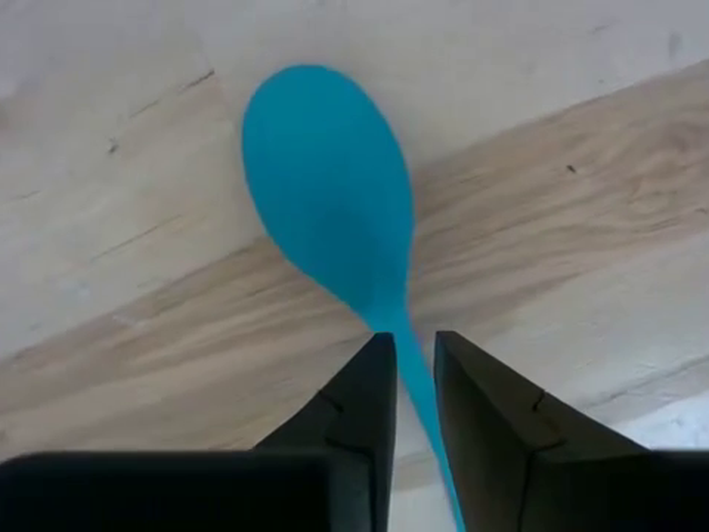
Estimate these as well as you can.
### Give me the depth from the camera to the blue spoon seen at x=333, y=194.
It's roughly 0.122 meters from the lens.

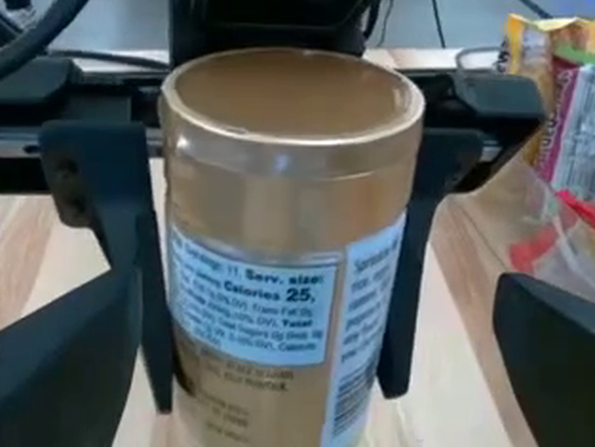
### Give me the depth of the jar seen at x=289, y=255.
It's roughly 0.130 meters from the lens.

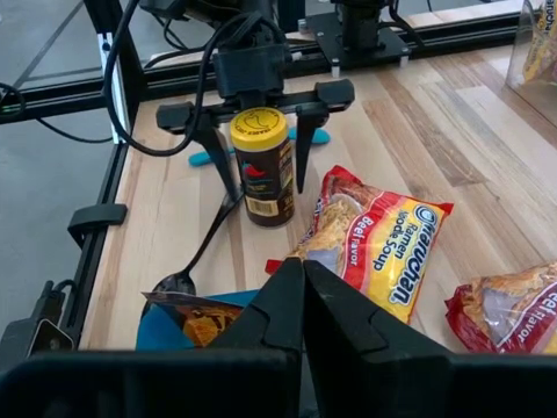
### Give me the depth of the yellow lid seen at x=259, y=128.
It's roughly 0.312 meters from the lens.

